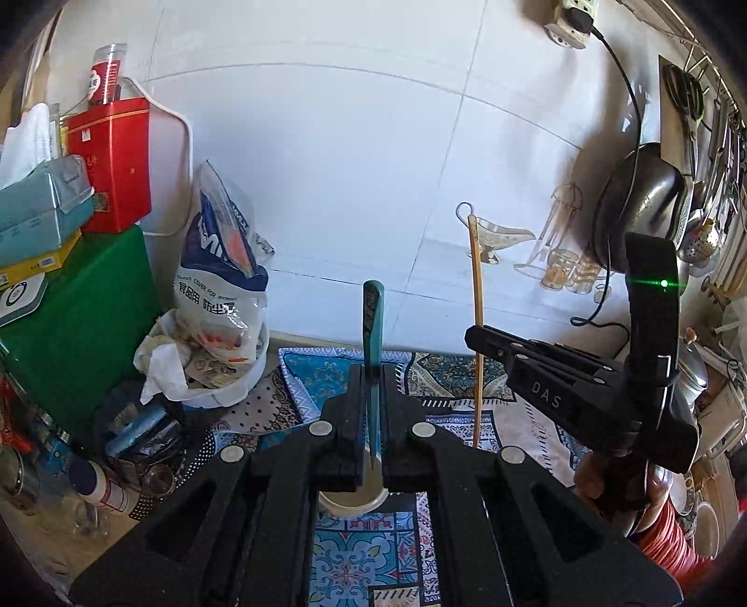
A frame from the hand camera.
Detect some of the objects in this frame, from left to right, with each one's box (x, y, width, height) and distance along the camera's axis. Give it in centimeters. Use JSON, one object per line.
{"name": "printed plastic bag", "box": [174, 163, 94, 203], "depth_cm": 29.3}
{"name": "white cup", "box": [318, 447, 71, 71], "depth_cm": 26.7}

